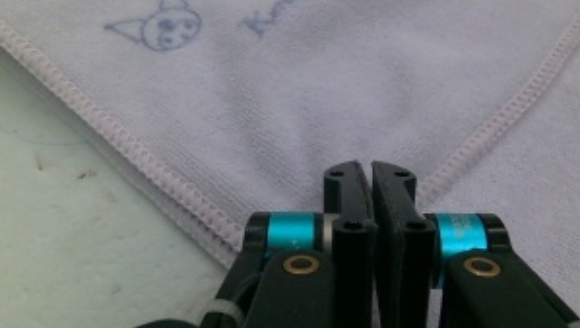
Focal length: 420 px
**Is the gap between the camera and the spot at (107, 119) smaller than 2.8 inches? Write 1 for yes and 0 for no.**
0

**farther from camera: the spot at (513, 276) or the spot at (109, 6)?**
The spot at (109, 6).

**How far is the spot at (280, 297) from me, looking through this camera, in inches?**
About 2.5 inches.

**Depth of the spot at (128, 261) from the viewer, in inches?**
About 4.4 inches.

**Please determine how far apart the spot at (280, 297) and the spot at (128, 261) are. (in inches)**
About 2.5 inches.

**Looking at this photo, what's the depth of the spot at (429, 45), in inches?**
About 5.6 inches.

**How far does the camera sit from the spot at (214, 323), in inches?**
About 2.5 inches.

